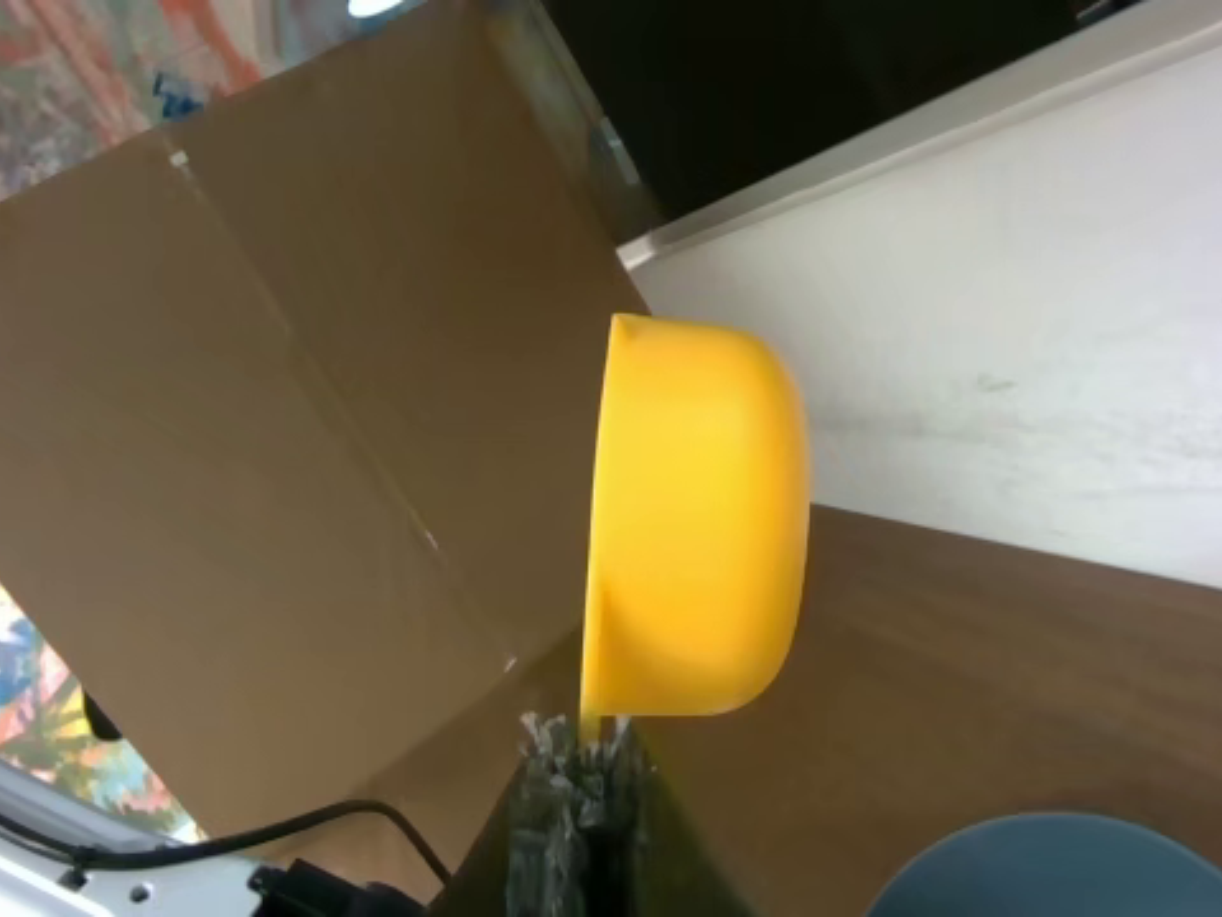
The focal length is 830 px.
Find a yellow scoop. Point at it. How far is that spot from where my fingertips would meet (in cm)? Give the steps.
Where the fingertips would meet: at (602, 760), depth: about 9.5 cm
Yellow scoop: at (698, 531), depth: about 9.5 cm
Ahead = object depth - fingertip depth = 9.5 - 9.5 = 0.0 cm
Right of the fingertips: about 1.1 cm
Down from the fingertips: about -2.6 cm
Straight-line distance = sqrt(ahead^2 + right^2 + down^2) = sqrt(0.0^2 + 1.1^2 + (-2.6)^2) = 2.8 cm
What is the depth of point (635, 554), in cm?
9.5
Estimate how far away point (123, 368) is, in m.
0.89
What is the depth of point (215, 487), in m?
0.93
